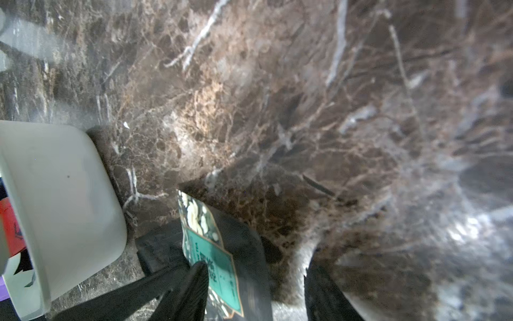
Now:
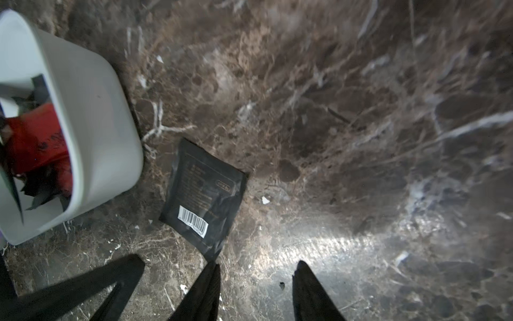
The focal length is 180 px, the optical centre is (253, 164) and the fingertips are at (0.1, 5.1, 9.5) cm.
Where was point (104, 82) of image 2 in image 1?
[77, 157]
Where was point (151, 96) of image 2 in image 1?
[124, 162]
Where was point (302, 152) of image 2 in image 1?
[281, 229]
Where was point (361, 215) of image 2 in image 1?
[370, 317]
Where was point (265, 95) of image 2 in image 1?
[229, 160]
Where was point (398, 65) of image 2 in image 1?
[389, 118]
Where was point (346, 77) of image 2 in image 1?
[320, 137]
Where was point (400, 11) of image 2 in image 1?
[379, 44]
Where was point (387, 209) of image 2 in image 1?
[407, 315]
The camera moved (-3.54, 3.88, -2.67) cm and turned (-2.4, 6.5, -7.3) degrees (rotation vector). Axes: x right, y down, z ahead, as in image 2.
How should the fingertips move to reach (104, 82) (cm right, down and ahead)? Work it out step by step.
Same point in image 1: (77, 157)
Lens distortion: small
Without the rotation = (77, 157) rotated by (2.4, -6.5, 7.3) degrees = (34, 121)
Disparity in x = 34 - 104 = -70 px
Pixels from centre = 34 - 253 = -219 px
Depth = (focal length × move right - pixels from centre × move ahead) / disparity = (180 × (-3.54) - (-219) × (-2.67)) / (-70) = (-637.2 - 584.73) / (-70) = -1221.93 / (-70) = 17.5 cm
Right of the camera ≈ -14.6 cm
Down from the camera ≈ -7.4 cm
From the fingertips = (right, down, depth) - fingertips = (-14.6, -7.4, 17.5) - (0.1, 5.1, 9.5) = (-14.7, -12.5, 8.0) cm
Between the fingers? no
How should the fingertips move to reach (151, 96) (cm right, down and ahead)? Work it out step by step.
Same point in image 1: (124, 162)
Lens distortion: small
Without the rotation = (124, 162) rotated by (2.4, -6.5, 7.3) degrees = (92, 135)
Disparity in x = 92 - 151 = -59 px
Pixels from centre = 92 - 253 = -161 px
Depth = (focal length × move right - pixels from centre × move ahead) / disparity = (180 × (-3.54) - (-161) × (-2.67)) / (-59) = (-637.2 - 429.87) / (-59) = -1067.07 / (-59) = 18.1 cm
Right of the camera ≈ -10.3 cm
Down from the camera ≈ -6.4 cm
From the fingertips = (right, down, depth) - fingertips = (-10.3, -6.4, 18.1) - (0.1, 5.1, 9.5) = (-10.4, -11.5, 8.6) cm
Between the fingers? no
